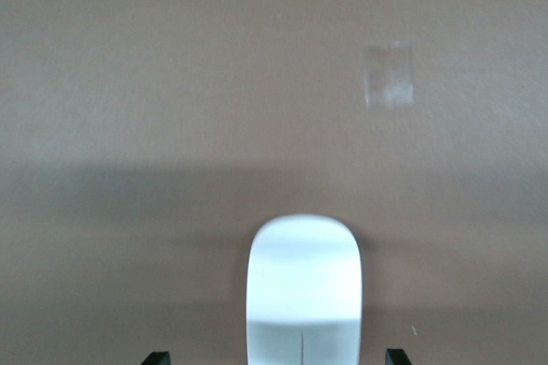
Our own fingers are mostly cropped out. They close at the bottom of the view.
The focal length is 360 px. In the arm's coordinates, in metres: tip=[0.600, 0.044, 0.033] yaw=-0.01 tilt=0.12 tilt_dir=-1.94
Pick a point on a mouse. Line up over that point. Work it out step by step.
Mouse: pixel (304, 270)
Where the gripper would land: (285, 326)
Offset right in the image ≈ 0.011 m
Offset up in the image ≈ 0.031 m
Image right, in the arm's axes = (cos(yaw), sin(yaw)) = (cos(-0.01), sin(-0.01)) = (1.000, -0.010)
Image up, in the arm's axes = (-sin(yaw), cos(yaw)) = (0.010, 1.000)
Move = offset right × image right + offset up × image up = 0.011 × (1.000, -0.010) + 0.031 × (0.010, 1.000) = (0.011, 0.031) m
Target = tip + move = (0.600, 0.044) + (0.011, 0.031) = (0.611, 0.075) m
Distance to move = √(0.011² + 0.031²) = 0.033 m
Lined up to begin with (within 0.02 m)? 0.033 ≥ 0.02, so no
